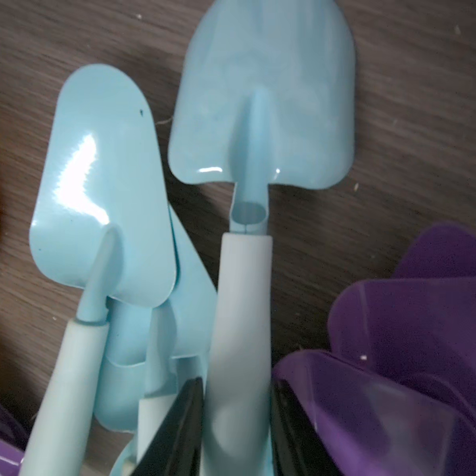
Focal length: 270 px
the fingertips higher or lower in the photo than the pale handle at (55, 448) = higher
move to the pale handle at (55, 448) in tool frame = 8 cm left, 3 cm down, 0 cm back
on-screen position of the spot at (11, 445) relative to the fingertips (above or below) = below
